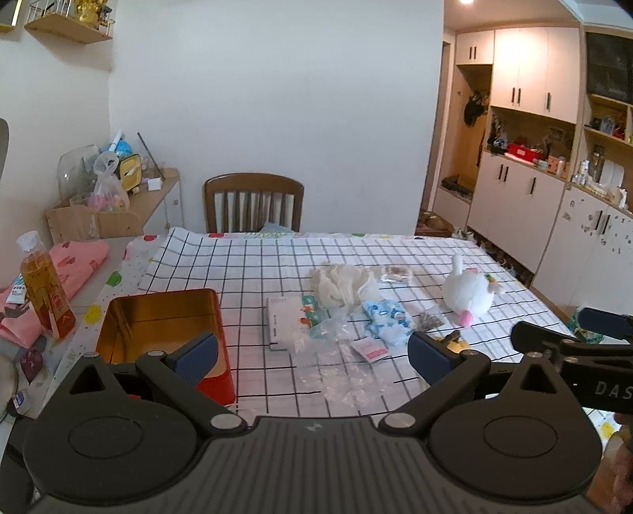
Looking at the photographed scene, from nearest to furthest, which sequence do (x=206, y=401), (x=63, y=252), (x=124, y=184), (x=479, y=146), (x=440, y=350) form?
(x=206, y=401) < (x=440, y=350) < (x=63, y=252) < (x=124, y=184) < (x=479, y=146)

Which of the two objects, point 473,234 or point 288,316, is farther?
point 473,234

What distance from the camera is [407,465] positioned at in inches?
1.79

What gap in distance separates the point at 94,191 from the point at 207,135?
0.644 m

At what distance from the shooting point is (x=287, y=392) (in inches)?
14.34

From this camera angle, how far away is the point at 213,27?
3.062 feet

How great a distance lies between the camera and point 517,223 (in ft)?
6.863

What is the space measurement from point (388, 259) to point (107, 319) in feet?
2.020

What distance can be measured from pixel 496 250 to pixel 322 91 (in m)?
2.242

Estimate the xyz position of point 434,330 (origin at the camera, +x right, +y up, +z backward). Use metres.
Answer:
(0.219, -0.121, -0.493)

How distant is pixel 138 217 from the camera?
0.720 m

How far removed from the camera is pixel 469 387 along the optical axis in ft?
0.239

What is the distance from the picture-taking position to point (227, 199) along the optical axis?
130.4cm

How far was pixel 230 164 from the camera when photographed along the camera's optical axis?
127.9 centimetres

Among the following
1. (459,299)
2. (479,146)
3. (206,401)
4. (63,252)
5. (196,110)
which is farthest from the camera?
(479,146)

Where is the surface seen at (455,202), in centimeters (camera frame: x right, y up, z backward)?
(153.0, 65.9, -288.8)

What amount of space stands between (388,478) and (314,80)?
1422 mm

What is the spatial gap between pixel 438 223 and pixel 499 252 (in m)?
0.785

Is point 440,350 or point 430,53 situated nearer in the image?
point 440,350

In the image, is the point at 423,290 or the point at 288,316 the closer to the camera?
the point at 288,316

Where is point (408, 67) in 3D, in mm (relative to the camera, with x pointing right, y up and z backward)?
(475, 984, -1195)

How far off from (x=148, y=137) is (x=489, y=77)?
10.329ft

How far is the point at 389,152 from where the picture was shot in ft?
4.634
